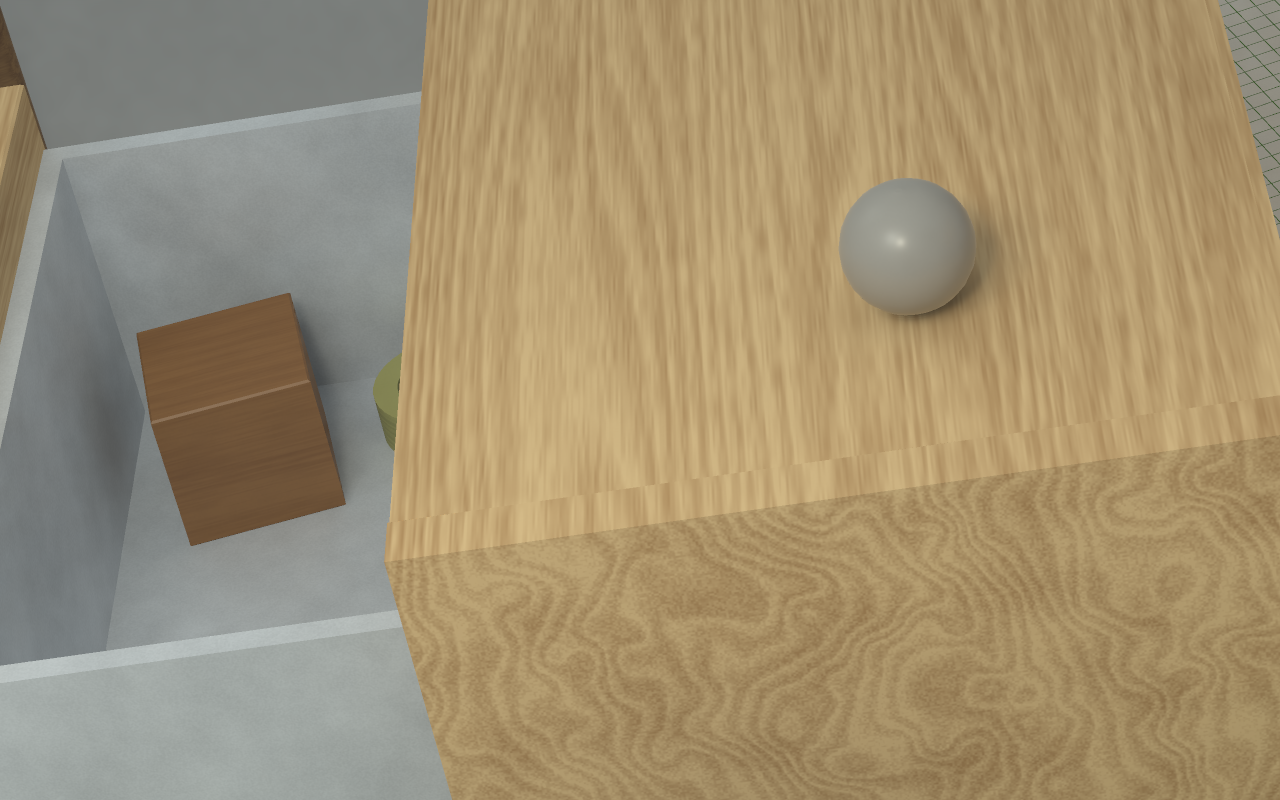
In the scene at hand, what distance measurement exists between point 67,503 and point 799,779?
1.018ft

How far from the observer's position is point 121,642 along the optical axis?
1.267 metres

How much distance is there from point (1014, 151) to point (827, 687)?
18.7 centimetres

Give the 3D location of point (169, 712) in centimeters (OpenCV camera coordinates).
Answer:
(-14.0, 9.3, 108.4)

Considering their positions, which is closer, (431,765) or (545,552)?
(545,552)

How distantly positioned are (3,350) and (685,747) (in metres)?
0.300

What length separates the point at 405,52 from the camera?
2.964 meters

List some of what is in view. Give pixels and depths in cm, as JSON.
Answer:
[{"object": "cube", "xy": [239, 419], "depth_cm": 127.5}]

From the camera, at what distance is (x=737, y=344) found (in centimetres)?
106.5

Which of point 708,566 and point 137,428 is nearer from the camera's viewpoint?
point 708,566

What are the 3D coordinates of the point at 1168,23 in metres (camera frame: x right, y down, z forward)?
(0.169, -0.120, 1.160)

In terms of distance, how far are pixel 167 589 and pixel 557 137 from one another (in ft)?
0.777

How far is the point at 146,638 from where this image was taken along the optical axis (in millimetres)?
1266

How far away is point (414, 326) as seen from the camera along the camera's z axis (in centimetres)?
110.1

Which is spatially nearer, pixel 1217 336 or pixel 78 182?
pixel 1217 336

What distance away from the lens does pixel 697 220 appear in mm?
1119

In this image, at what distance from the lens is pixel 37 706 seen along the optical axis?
42.59 inches

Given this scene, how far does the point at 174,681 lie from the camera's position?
1.076 m
